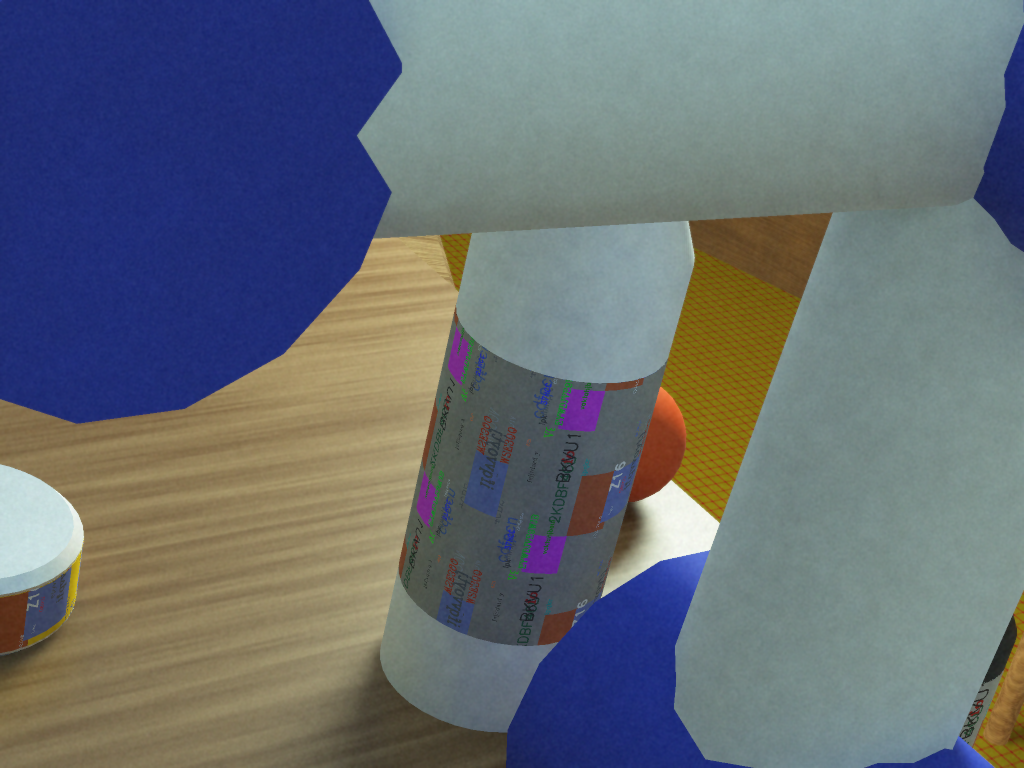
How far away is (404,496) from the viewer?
0.892m

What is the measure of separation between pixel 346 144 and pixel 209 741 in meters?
0.365

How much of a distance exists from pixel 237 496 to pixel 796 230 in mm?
2425

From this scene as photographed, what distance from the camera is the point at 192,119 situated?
0.392 metres

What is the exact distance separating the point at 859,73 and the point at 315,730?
15.21 inches

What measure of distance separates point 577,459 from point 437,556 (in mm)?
68

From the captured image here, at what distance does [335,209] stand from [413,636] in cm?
36.1

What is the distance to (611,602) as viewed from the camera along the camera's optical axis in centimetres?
60.0

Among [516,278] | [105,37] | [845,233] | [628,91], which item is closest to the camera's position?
[105,37]

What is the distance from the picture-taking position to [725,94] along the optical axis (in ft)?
1.425

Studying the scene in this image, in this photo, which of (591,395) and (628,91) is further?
(591,395)

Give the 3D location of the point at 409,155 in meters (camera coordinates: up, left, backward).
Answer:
(0.046, 0.021, -0.423)

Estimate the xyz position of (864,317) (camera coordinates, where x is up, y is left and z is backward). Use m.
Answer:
(0.016, -0.085, -0.504)

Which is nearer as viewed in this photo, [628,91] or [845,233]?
[628,91]

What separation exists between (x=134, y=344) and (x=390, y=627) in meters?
0.380

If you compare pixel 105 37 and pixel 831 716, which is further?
pixel 831 716

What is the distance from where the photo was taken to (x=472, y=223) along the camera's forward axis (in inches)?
17.63

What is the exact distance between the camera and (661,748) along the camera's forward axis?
569mm

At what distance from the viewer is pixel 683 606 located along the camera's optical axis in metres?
0.595

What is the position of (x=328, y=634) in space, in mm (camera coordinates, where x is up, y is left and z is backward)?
(-96, 70, -796)

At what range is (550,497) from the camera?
2.349 feet

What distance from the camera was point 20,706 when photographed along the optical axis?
724mm

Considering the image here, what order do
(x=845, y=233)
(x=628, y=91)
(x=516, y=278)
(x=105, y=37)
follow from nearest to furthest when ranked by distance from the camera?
(x=105, y=37) < (x=628, y=91) < (x=845, y=233) < (x=516, y=278)
